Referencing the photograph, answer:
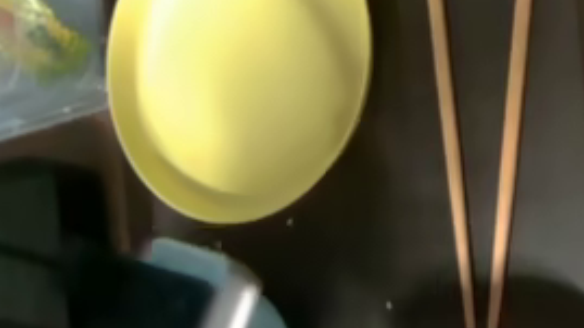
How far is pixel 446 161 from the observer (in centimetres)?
34.6

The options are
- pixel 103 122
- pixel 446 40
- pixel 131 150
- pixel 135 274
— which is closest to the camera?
pixel 135 274

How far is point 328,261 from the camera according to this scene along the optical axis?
1.259ft

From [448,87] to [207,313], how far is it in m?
0.17

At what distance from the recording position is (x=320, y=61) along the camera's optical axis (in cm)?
38.7

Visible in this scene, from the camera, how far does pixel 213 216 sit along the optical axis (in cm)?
41.2

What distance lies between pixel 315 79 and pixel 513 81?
110mm

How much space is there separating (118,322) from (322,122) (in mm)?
165

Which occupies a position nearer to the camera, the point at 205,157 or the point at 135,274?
the point at 135,274

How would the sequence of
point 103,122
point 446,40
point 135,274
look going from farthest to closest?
1. point 103,122
2. point 446,40
3. point 135,274

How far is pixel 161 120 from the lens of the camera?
44.9 cm

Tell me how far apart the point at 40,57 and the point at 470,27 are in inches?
10.19

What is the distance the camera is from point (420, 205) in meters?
0.35

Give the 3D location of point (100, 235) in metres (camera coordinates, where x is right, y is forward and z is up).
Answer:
(-0.125, 0.478, -0.048)

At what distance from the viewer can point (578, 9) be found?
31.1cm

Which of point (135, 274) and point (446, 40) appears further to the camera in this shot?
point (446, 40)

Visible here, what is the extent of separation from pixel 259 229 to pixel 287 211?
0.074 ft

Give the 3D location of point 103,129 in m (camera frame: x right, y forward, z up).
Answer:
(-0.124, 0.482, 0.023)

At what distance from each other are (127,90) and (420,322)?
23.1cm

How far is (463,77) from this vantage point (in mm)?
342

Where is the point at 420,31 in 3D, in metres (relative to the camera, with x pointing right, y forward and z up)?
(0.065, 0.355, 0.067)

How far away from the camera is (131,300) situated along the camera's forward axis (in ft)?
0.88
